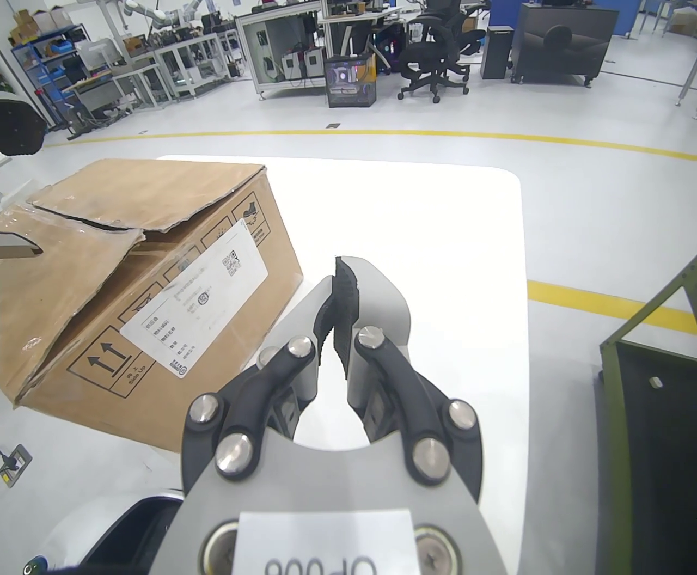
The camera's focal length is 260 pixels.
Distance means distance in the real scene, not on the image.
(1) I'm wondering how far point 99,22 is from point 241,363. Roughly is fine.
Solution: roughly 6909 millimetres
(2) What's the range from the camera to point 154,105? Roughly is fine.
Solution: Its depth is about 3965 millimetres.
(3) How far back from the lens is point 178,196? Roughly is fine.
Solution: 224 millimetres, roughly.
